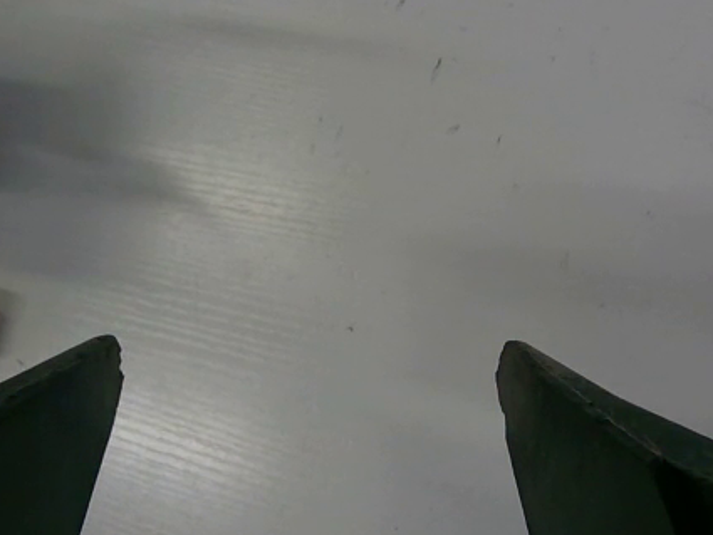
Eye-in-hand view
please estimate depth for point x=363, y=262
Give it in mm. 294
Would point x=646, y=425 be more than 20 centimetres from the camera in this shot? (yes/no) no
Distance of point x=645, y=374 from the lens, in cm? 27.4
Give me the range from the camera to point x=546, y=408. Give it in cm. 11.6
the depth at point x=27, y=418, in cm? 10.3
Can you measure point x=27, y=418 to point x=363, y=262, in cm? 20.0
